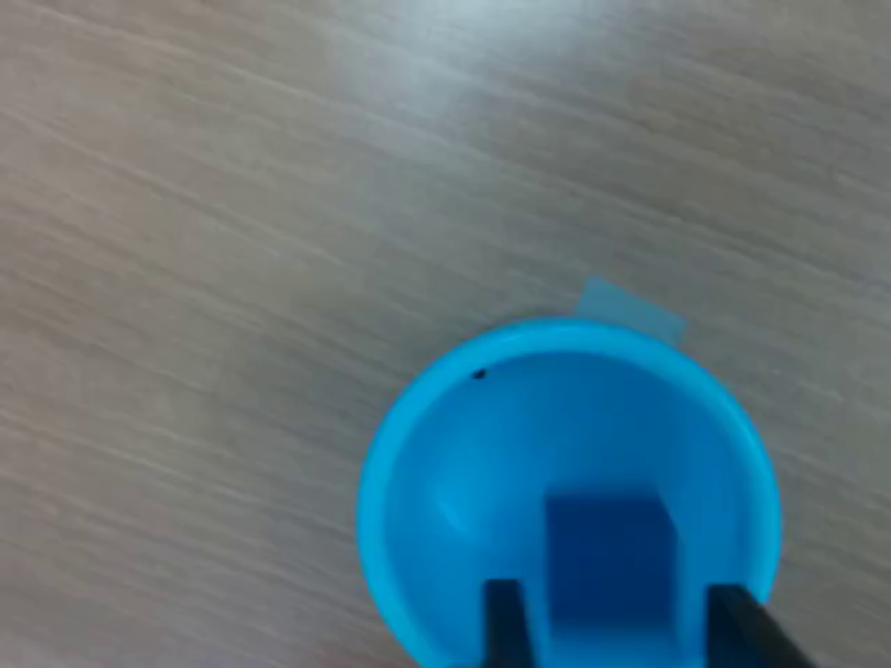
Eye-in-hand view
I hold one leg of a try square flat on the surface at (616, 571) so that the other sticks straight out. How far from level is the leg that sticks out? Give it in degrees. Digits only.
23
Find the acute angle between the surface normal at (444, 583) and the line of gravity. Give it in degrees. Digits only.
90
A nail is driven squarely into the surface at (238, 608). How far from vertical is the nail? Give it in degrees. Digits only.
0
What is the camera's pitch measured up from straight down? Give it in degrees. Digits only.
11
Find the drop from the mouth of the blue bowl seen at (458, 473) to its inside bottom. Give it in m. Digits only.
0.07
